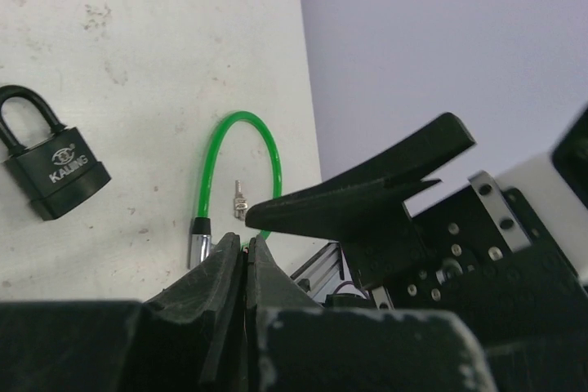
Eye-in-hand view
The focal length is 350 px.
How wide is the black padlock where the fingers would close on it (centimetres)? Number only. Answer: 4.7
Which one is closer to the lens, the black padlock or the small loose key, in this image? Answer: black padlock
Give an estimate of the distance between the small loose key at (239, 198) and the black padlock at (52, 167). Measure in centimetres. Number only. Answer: 26.8
